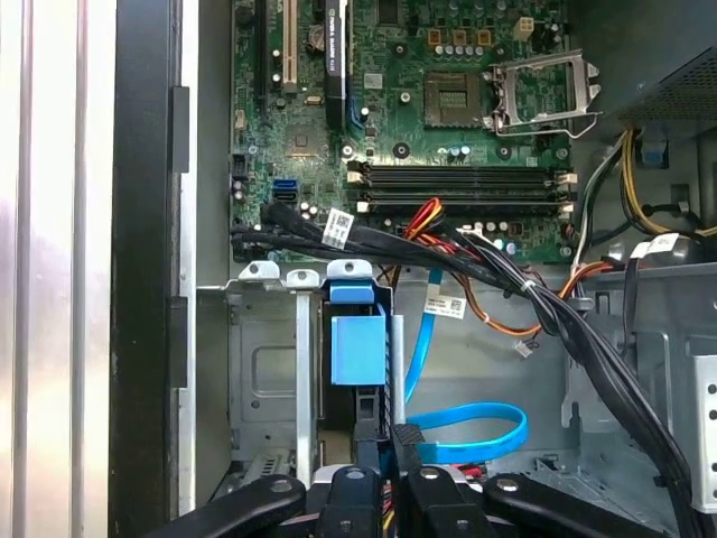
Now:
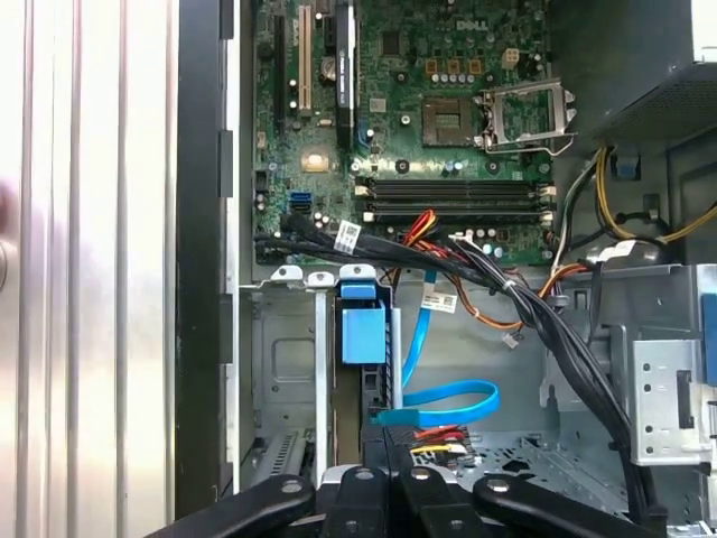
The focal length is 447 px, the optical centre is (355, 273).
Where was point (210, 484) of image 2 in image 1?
out of view
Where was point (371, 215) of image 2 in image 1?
[366, 205]
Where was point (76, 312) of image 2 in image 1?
[26, 316]
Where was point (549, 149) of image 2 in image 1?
[568, 131]
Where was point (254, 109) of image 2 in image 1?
[232, 84]
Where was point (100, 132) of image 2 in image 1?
[54, 110]
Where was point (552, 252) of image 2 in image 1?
[572, 249]
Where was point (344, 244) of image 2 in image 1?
[334, 238]
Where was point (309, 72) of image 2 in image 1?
[295, 40]
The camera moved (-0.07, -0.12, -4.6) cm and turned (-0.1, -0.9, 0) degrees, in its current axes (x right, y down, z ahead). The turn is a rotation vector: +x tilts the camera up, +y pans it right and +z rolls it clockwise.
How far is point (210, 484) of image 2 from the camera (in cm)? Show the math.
Same point in image 1: out of view, so can't triangulate
Depth by eye ≈ 19.3 cm
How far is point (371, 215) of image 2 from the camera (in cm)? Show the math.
Same point in image 1: (366, 205)
Lens distortion: small
Without the rotation = (366, 205) rotated by (0.1, 0.9, 0) degrees = (373, 204)
Disparity in y = 204 - 215 = -11 px
Pixels from centre = 204 - 273 = -69 px
Depth = (focal length · move down - pixels from centre · move ahead) / disparity = (447 · (-0.12) - (-69) · (-4.6)) / (-11) = (-53.64 - 317.4) / (-11) = -371.04 / (-11) = 33.7 cm
